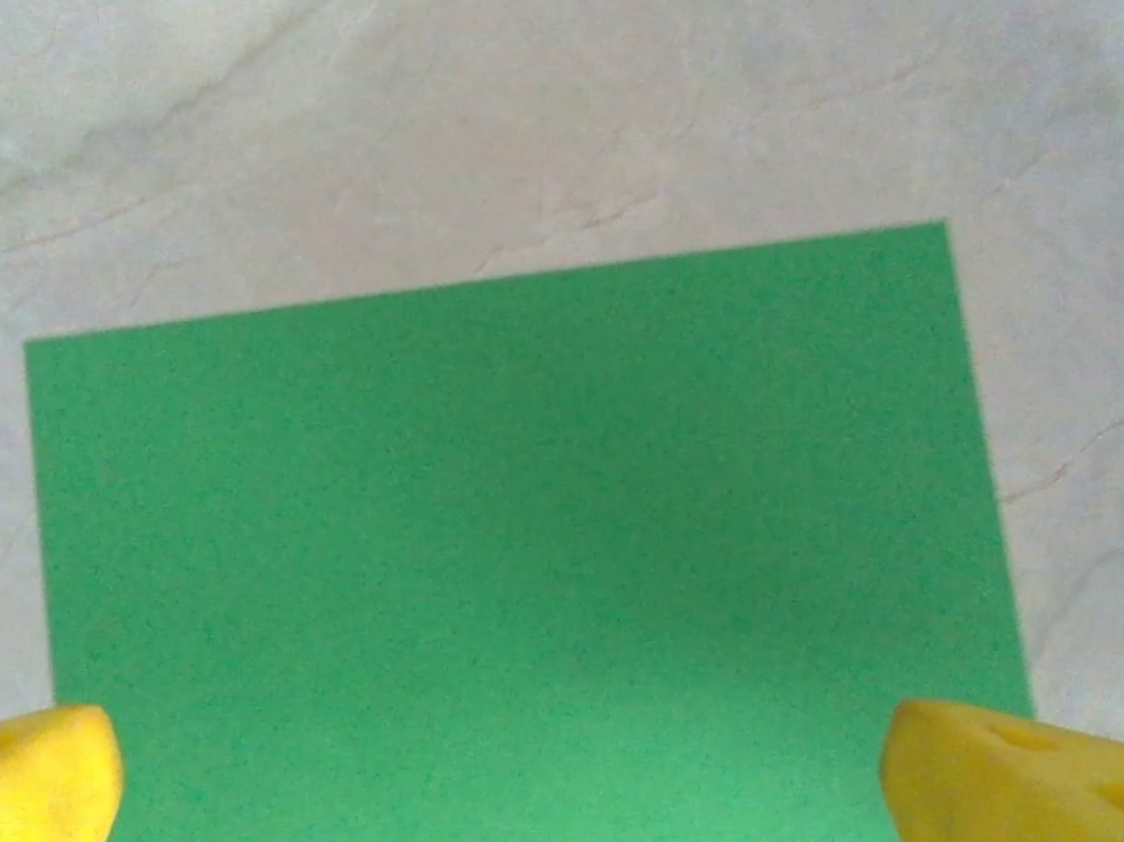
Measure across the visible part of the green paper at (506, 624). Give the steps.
Physical size ≈ 19.0 cm
Edges: (55, 680), (1004, 563)
Apparent size = √((1004 − 55)² + (680 − 563)²) = 956 px
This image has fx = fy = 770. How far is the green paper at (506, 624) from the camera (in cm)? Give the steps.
Depth = focal length × physical size ÷ apparent size = 770 × 19.0 ÷ 956 = 15.3 cm
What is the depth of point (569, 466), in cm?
15.3
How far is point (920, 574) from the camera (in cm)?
15.0
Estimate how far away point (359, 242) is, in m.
0.157
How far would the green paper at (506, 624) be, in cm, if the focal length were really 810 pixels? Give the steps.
Depth = focal length × physical size ÷ apparent size = 810 × 19.0 ÷ 956 = 16.1 cm
